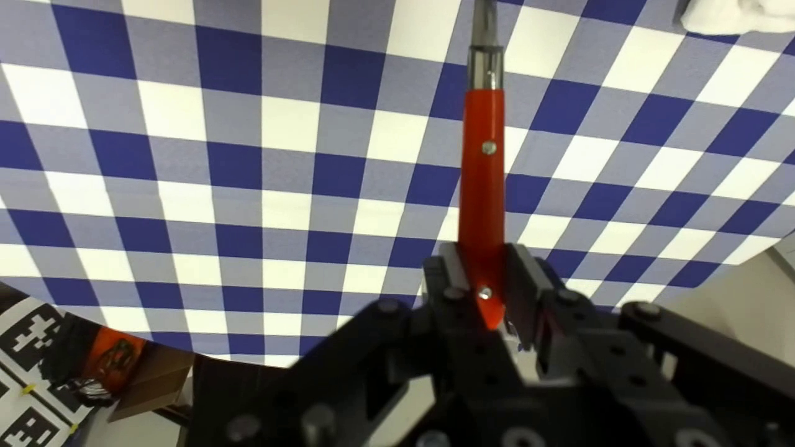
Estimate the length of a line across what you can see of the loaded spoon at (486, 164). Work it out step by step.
Physical size ≈ 1.5 cm
Edge pixels: (461, 164), (504, 164)
Size in pixels = 504 − 461 = 43 px
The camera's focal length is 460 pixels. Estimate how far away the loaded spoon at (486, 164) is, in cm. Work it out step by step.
Depth = focal length × physical size ÷ size in pixels = 460 × 1.5 ÷ 43 = 16.0 cm
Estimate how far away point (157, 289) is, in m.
0.46
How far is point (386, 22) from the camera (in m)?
0.29
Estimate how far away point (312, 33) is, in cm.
29.1
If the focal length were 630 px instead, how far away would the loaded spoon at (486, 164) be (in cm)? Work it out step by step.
Depth = focal length × physical size ÷ size in pixels = 630 × 1.5 ÷ 43 = 22.0 cm
